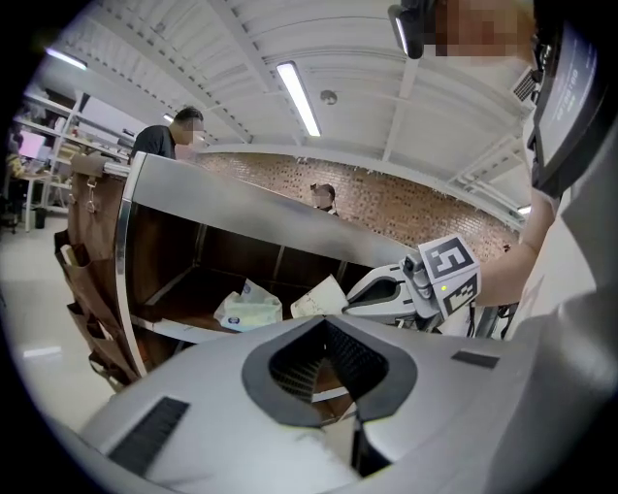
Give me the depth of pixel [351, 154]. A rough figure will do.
2.2 m.

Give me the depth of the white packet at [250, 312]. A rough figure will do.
0.3 m.

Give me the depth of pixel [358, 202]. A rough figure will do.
2.2 m.

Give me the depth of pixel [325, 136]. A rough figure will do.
2.2 m.

